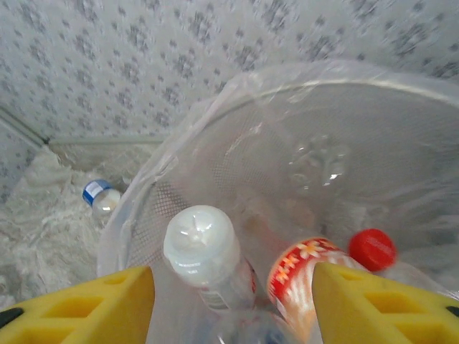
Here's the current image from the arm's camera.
Which sideways direction, left or right, would bring the gripper nearer to the red-labelled bottle @ (302,276) as the camera sees it?
right
The arm nudges the white-ended bottle @ (200,246) directly toward the red-labelled bottle @ (302,276). In which image direction does the white-ended bottle @ (200,246) move, right or left?
right
